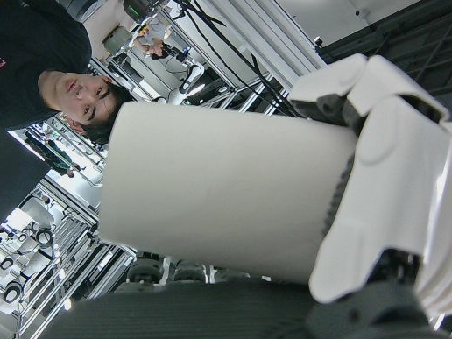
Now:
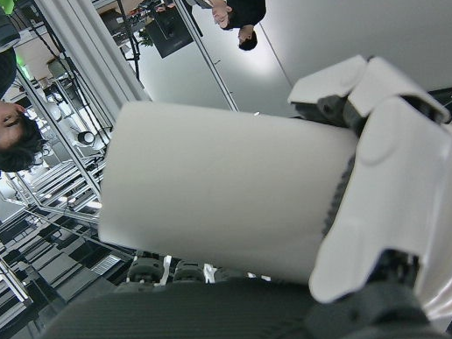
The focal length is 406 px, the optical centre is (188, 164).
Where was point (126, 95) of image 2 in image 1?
[247, 2]
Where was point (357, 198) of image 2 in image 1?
on the gripper
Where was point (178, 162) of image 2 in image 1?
moved
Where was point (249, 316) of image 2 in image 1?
on the gripper
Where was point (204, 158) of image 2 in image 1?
moved
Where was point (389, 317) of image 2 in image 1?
on the gripper
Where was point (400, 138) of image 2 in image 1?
moved
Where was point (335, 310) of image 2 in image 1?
on the gripper
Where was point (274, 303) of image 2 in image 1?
on the gripper
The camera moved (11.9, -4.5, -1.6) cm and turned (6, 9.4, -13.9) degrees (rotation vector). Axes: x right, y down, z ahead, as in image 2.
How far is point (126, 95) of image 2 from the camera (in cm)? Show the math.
Match in image 1: (247, 2)
Lens distortion: small
Corrected for the turn = (247, 2) rotated by (-6, -9.4, 13.9) degrees = (210, 61)
Disparity in x = 210 - 126 = 84 px
Pixels from centre = 210 - 188 = 22 px
Depth = (focal length * move right - pixels from centre * move ahead) / disparity = (406 * 11.9 - 22 * (-1.6)) / 84 = (4831.4 - (-35.2)) / 84 = 4866.6 / 84 = 57.9 cm
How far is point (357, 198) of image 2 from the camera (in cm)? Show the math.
Match in image 1: it moves with the camera, so can't triangulate
Depth: about 8.9 cm
